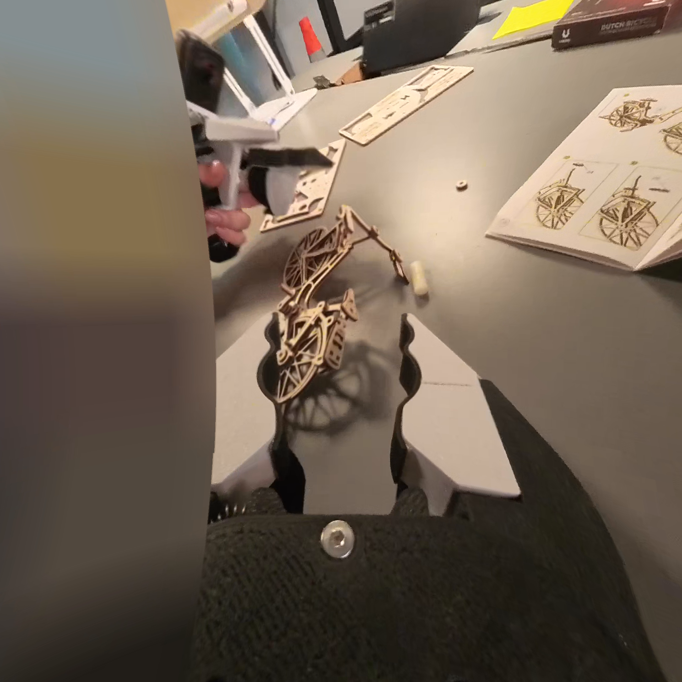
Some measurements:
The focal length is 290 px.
### Find the depth of the laptop at <405, 37>.
52.4 centimeters

### Between the dark box at <609, 22> and the laptop at <405, 37>, what's the distance?
38.6 centimeters

### Give me the depth of the open instruction booklet at <590, 191>.
18.7 centimeters

### Is the grey table at <516, 369> nearer to the point the photo was taken from than the small wooden bicycle model at <313, 333>?
yes

### How far into the scene is the spot at <612, 419>, counting from the camera?
12.7 centimeters

### Looking at this photo, what's the depth of the dark box at <609, 22>?
27.0 centimeters

